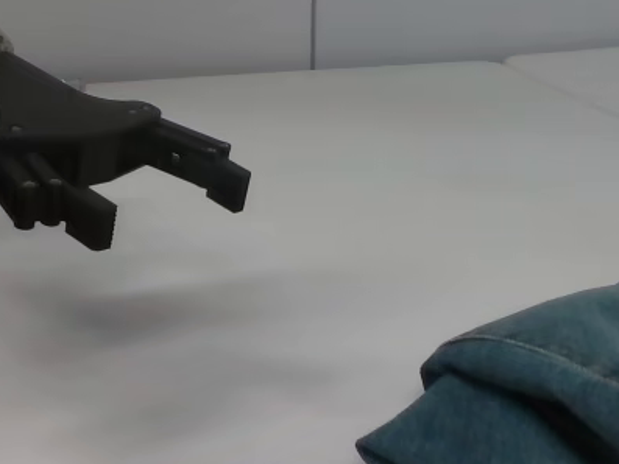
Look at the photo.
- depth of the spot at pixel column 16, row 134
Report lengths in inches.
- Estimated at 14.4 inches.
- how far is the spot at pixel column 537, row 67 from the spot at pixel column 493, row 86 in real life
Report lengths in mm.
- roughly 83 millimetres
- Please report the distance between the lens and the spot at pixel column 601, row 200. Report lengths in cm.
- Looks like 61.3 centimetres.
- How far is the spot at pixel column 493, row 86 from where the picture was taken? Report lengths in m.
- Estimated at 0.872 metres.
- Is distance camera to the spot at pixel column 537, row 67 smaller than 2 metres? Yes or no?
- yes
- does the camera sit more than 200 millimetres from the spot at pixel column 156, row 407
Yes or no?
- yes
